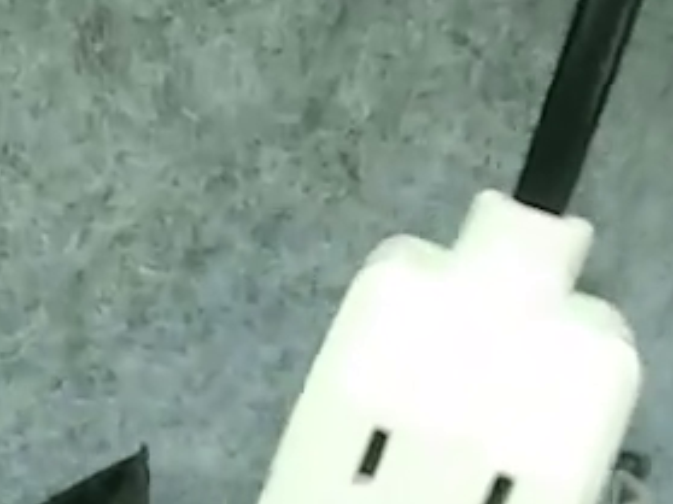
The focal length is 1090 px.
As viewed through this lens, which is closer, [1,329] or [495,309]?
[495,309]

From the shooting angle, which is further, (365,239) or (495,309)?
(365,239)

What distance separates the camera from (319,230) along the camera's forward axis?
0.412 ft

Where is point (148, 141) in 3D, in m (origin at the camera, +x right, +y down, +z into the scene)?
(-0.022, -0.013, 0.126)

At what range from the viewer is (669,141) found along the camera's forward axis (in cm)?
12.3

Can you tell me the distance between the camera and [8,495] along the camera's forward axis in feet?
0.422

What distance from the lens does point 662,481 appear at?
0.407ft

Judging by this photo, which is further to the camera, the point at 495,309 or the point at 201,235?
the point at 201,235

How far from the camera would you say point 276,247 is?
0.126 m

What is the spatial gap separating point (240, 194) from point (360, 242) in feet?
0.049

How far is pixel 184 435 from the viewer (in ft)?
0.417

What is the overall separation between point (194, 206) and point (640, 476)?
0.058 metres

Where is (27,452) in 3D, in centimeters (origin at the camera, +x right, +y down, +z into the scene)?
(-3.7, 2.4, 12.8)

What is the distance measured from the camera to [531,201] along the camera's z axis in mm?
107

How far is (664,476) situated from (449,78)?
50 mm

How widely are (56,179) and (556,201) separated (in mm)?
57

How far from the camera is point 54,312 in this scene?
0.128 meters
